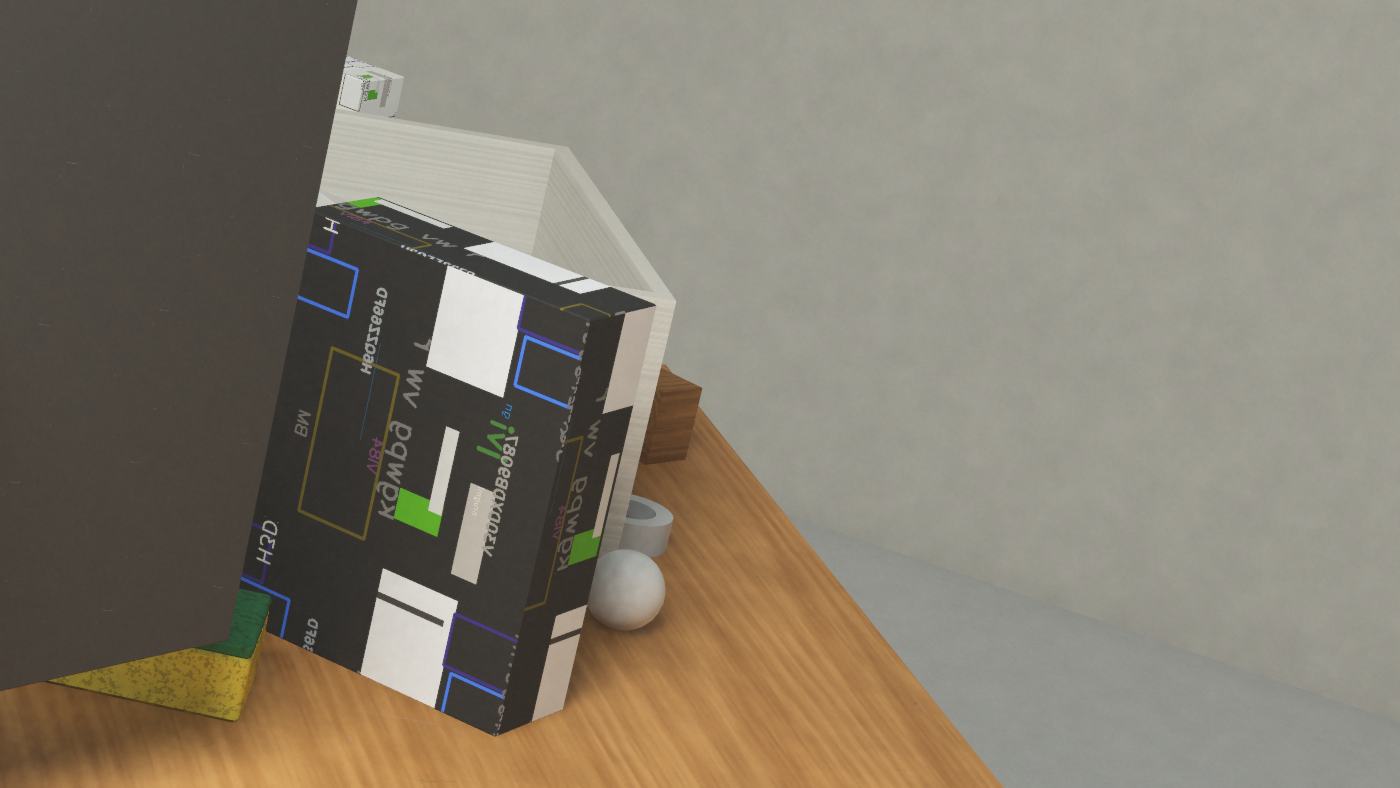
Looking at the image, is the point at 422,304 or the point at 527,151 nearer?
the point at 422,304

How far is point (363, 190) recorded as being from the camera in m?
2.147

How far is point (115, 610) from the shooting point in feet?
4.966

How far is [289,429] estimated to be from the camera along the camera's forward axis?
176.8 centimetres

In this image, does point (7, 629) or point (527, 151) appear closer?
point (7, 629)

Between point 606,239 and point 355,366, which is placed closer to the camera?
point 355,366

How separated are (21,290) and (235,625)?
327 mm

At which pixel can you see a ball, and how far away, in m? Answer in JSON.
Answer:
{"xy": [626, 590], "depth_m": 1.882}

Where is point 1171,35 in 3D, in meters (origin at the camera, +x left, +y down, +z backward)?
(-0.606, -0.461, -4.631)

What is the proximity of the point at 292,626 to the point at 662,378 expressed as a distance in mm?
465

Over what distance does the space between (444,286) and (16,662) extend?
325mm

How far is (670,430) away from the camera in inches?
86.11

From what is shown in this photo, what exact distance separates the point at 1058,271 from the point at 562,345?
311.5 cm

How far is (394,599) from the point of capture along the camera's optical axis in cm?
175.0

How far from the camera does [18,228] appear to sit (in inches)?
54.64

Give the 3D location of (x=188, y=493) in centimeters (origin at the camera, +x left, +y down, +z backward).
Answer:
(21.6, 4.2, -152.4)

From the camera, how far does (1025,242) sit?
4754 mm

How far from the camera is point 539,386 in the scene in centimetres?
169.0
